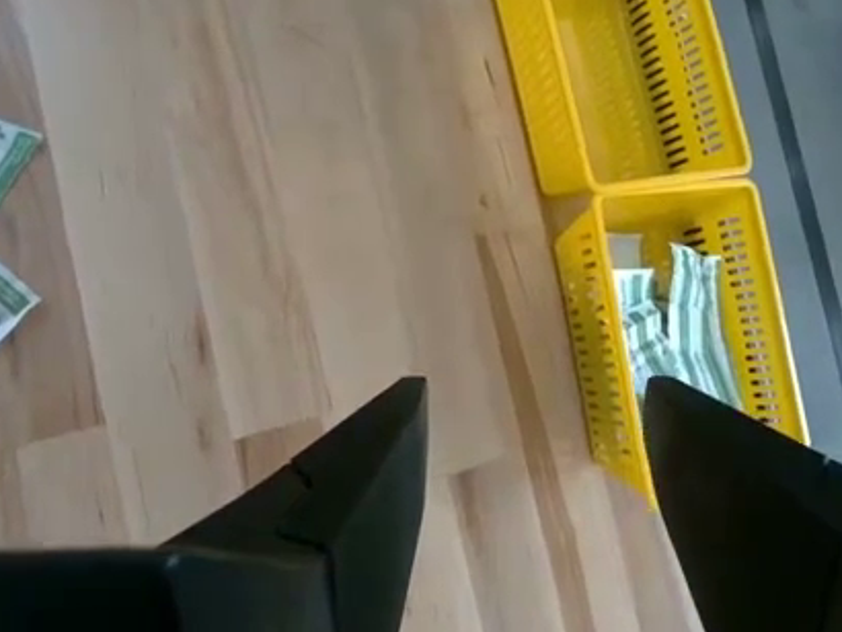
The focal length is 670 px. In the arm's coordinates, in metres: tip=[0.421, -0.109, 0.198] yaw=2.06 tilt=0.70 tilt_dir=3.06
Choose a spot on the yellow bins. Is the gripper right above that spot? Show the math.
Yellow bins: at (637, 124)
Spot straight below the gripper: (307, 419)
Offset right in the picture: about 0.188 m
Offset up in the picture: about 0.179 m
Picture right, in the arm's axes = (cos(yaw), sin(yaw)) = (cos(2.06), sin(2.06)) = (-0.470, 0.883)
Picture up, in the arm's axes = (-sin(yaw), cos(yaw)) = (-0.883, -0.470)
Move = offset right * picture right + offset up * picture up = 0.188 * (-0.470, 0.883) + 0.179 * (-0.883, -0.470) = (-0.246, 0.082) m
New position = tip + move = (0.421, -0.109) + (-0.246, 0.082) = (0.175, -0.027) m
Length of the move = sqrt((-0.246)^2 + 0.082^2) = 0.259 m
Lined up (within 0.02 m)? 0.259 >= 0.02, so no
